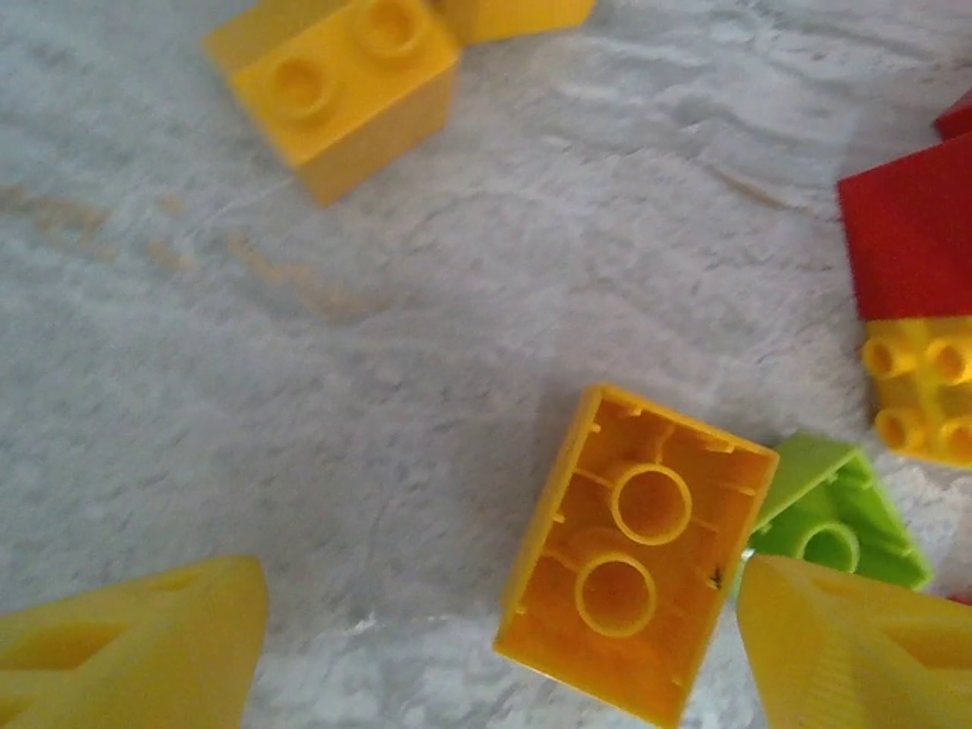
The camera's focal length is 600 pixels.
Prompt: With the wrist camera held in place, toward which side should the yellow lego at [665, 565] be moved to centre it horizontally in the image?
Response: Left

Prompt: To put the lime green lego at [828, 515] where the yellow lego at [665, 565] is, should it go right or left in the photo?
Response: Left

Prompt: The yellow lego at [665, 565] stays where it is. Does the red lego at [905, 205] need to be moved left or right to reach it?
Response: Left

Prompt: The yellow lego at [665, 565] remains still. In the picture, must the red lego at [905, 205] travel down or up to get to it?
Response: Down

Prompt: Up or down in the image: which way must the lime green lego at [828, 515] move to reach the red lego at [905, 205]?
Response: Up

Prompt: If the gripper travels 8 cm the way it's pointing, do its fingertips pass the point level with the red lego at [905, 205]? (Y/N)
Response: Y

